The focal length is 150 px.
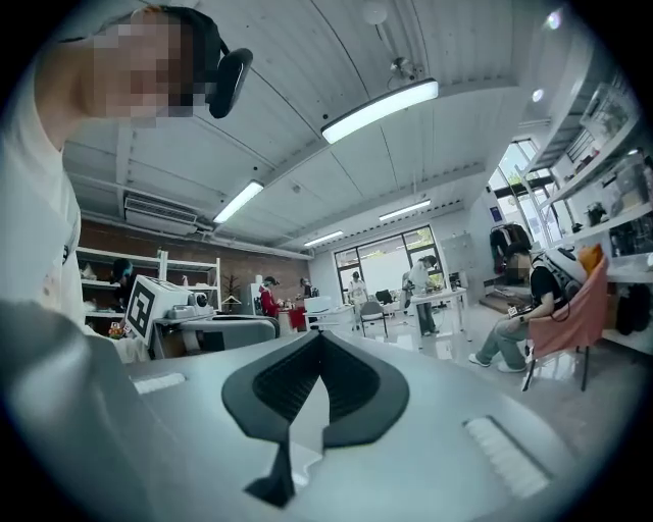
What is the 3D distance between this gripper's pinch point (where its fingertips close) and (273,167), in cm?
240.0

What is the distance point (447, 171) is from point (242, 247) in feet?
16.21

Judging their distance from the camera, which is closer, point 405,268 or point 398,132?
point 398,132

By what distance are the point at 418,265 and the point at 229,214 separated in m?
3.30

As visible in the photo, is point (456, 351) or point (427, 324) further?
point (427, 324)

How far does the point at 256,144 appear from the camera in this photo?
1.55 meters

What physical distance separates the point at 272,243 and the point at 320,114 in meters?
3.78

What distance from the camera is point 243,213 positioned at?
2940 millimetres

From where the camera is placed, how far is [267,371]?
0.08 m

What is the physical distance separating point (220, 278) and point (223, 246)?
83.5 cm

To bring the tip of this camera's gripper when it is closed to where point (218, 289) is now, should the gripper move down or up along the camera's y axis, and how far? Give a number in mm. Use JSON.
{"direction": "down", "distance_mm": 547}

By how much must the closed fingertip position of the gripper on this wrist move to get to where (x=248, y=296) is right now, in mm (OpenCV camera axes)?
(-1673, 834, 3134)

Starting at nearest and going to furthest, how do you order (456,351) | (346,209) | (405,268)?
1. (456,351)
2. (346,209)
3. (405,268)

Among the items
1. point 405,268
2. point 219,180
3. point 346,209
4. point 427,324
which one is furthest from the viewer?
point 405,268

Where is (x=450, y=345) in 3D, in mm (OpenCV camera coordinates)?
(1810, 1258, 1662)

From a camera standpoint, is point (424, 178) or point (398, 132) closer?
point (398, 132)

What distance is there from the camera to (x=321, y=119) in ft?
4.55

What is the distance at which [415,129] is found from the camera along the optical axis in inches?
60.25

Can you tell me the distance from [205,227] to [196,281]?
1164 millimetres

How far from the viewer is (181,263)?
6.897ft

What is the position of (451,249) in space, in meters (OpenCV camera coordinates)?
(3.393, -0.201, 3.418)

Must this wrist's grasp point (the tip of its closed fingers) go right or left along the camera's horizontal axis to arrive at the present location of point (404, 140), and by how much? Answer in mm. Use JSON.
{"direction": "right", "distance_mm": 1138}

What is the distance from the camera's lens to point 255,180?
1725mm

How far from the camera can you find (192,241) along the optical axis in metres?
2.83

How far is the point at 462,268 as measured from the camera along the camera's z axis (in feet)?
10.60

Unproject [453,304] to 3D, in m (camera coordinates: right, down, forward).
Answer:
(3.323, 1.213, 3.181)

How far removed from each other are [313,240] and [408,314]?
11.448 feet
